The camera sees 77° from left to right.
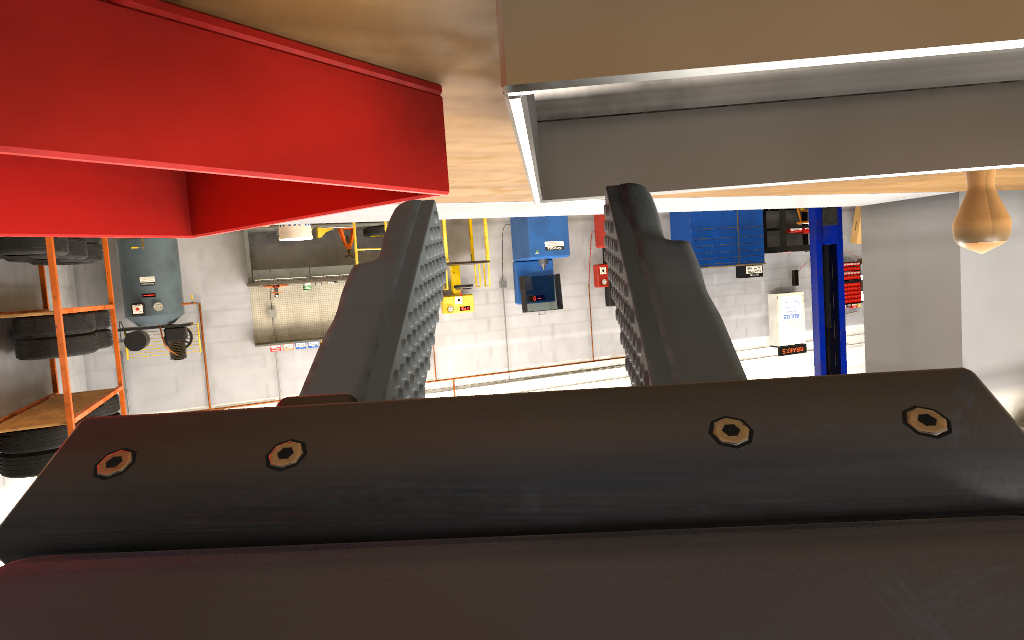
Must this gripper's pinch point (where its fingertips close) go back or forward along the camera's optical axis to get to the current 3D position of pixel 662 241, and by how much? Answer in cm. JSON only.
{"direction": "back", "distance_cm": 3.3}

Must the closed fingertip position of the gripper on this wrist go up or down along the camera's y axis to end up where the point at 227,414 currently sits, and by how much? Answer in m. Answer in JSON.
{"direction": "down", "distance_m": 0.035}

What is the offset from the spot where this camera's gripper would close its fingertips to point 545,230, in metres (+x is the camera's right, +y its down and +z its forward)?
(0.447, -1.177, 8.445)

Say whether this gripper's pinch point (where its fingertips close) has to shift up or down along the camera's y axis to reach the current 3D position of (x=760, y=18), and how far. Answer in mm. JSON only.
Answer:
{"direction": "up", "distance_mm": 26}

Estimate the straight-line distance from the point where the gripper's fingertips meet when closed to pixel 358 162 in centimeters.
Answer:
6.9

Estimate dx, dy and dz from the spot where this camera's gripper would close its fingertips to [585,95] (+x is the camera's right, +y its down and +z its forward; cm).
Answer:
(2.6, -6.3, 8.5)

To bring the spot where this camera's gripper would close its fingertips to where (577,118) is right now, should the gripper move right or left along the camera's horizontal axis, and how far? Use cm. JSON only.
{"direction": "right", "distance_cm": 2.6}

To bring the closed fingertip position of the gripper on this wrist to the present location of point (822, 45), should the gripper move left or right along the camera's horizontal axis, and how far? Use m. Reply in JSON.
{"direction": "right", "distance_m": 0.048}

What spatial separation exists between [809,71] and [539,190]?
0.353ft

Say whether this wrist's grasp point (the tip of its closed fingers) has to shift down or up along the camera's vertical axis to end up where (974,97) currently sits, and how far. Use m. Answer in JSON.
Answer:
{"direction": "up", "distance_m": 0.070}

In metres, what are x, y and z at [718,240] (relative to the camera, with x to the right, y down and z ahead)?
(3.232, -1.244, 10.044)

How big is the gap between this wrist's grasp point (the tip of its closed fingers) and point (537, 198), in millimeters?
108

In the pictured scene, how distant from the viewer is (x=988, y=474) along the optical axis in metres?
0.06

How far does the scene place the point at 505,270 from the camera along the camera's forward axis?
9336 millimetres

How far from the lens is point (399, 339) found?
0.370 ft

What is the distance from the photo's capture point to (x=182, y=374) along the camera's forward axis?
7828 mm

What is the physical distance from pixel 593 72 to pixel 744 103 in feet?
0.64

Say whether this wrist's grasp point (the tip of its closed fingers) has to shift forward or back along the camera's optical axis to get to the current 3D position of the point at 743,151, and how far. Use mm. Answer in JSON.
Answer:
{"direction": "forward", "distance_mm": 115}

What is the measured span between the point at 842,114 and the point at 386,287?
237mm

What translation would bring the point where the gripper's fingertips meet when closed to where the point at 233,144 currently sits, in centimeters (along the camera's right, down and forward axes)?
(-7.5, -2.2, 0.4)
